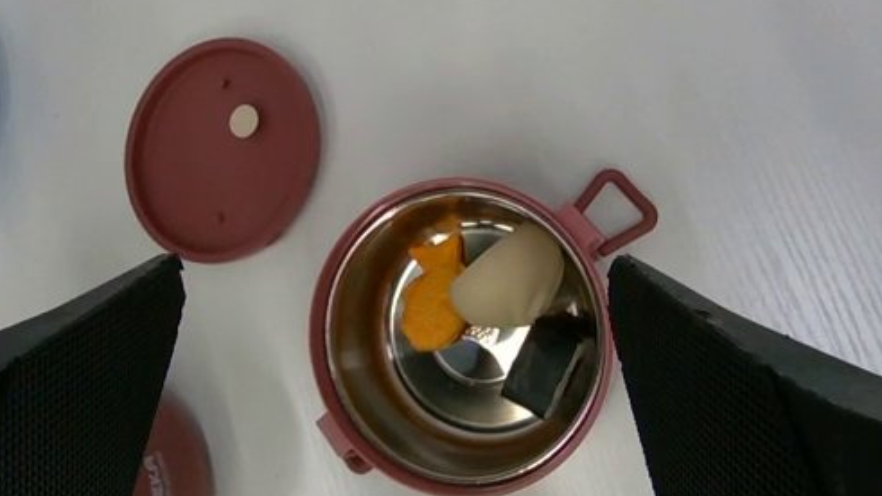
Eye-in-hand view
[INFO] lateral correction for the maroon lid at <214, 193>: 4.7 in left.
